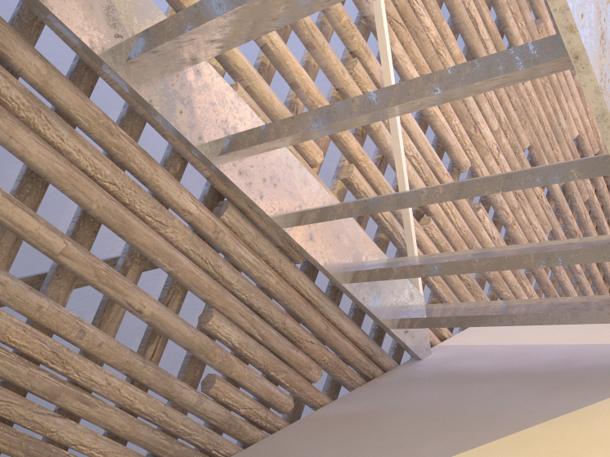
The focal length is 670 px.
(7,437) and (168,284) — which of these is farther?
(168,284)

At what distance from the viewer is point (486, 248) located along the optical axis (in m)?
1.12

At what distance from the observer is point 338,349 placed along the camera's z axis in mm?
1217

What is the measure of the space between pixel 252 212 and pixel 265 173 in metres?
0.06

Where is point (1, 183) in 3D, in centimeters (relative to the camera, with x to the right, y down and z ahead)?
(-104, -13, 258)

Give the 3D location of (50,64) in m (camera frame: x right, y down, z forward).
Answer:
(-0.29, -0.17, 0.90)

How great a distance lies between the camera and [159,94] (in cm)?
97

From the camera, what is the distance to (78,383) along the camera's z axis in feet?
2.81

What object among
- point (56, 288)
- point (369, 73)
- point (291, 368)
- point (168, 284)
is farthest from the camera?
point (369, 73)

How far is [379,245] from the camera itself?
1.44 meters

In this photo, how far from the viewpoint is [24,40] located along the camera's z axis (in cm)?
89

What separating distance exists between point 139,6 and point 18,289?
0.38 meters

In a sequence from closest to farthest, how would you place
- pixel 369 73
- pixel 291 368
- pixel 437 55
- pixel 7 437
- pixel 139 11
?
1. pixel 7 437
2. pixel 139 11
3. pixel 291 368
4. pixel 369 73
5. pixel 437 55

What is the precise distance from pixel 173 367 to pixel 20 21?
6.95 ft

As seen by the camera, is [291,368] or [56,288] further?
[291,368]

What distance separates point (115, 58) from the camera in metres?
0.93

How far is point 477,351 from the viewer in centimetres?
132

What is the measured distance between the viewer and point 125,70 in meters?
0.94

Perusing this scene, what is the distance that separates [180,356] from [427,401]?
2.02m

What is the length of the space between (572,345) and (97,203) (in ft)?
2.77

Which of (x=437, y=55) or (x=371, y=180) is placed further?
(x=437, y=55)

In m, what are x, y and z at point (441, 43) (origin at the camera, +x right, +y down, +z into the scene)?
(0.28, -0.35, 1.55)

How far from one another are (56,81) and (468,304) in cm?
75
